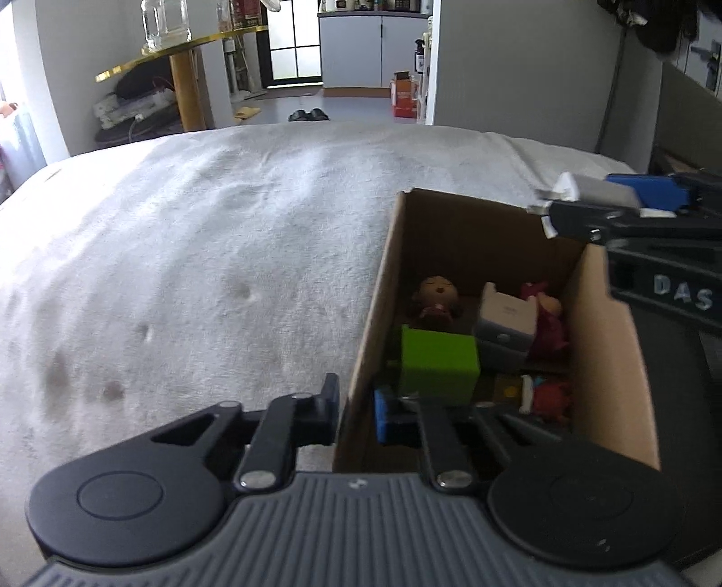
Verify: the spot at 595,356 has smaller depth from the camera than the spot at 442,112. (Y/N) Y
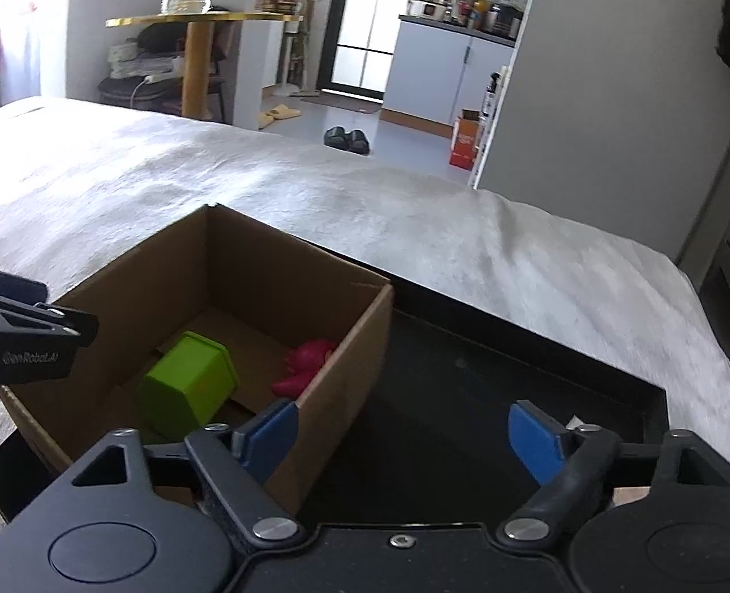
Verify: the spot at 434,62 has smaller depth from the camera than the spot at 705,353. (Y/N) N
